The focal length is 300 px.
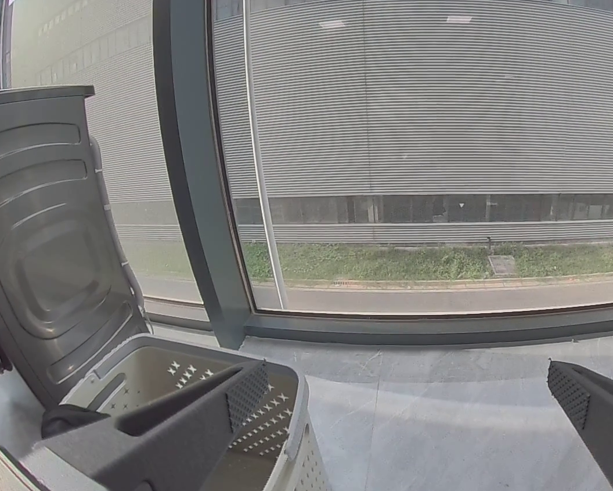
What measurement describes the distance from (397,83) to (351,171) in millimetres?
260

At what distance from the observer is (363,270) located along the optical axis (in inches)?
36.00

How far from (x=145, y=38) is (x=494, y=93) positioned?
105.7 cm

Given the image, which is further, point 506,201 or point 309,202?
point 309,202

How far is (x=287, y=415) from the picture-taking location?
1.652 ft

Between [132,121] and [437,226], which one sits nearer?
[437,226]

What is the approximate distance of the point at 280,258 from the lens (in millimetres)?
985

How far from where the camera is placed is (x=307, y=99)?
0.75 m

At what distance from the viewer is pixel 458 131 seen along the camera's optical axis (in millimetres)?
661

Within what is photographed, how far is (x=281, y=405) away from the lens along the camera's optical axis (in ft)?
1.62

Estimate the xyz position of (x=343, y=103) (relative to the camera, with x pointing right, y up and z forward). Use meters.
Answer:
(0.081, 0.364, 0.728)

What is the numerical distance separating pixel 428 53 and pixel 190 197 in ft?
2.32

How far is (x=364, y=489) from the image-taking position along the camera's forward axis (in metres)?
0.53

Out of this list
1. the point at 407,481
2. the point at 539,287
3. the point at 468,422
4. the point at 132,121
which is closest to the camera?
the point at 407,481

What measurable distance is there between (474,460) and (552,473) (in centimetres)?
17.3

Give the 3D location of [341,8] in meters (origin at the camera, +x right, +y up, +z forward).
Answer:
(0.051, 0.588, 0.625)

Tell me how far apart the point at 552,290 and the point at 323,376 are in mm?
766

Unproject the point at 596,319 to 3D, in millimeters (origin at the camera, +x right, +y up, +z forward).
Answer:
(899, -277, 669)

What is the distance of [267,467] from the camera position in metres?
0.60

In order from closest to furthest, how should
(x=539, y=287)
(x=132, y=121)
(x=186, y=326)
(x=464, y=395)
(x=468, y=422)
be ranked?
1. (x=468, y=422)
2. (x=464, y=395)
3. (x=539, y=287)
4. (x=132, y=121)
5. (x=186, y=326)

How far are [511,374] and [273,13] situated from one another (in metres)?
1.18

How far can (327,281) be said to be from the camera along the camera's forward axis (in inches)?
38.16

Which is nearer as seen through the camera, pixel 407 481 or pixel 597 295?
pixel 407 481
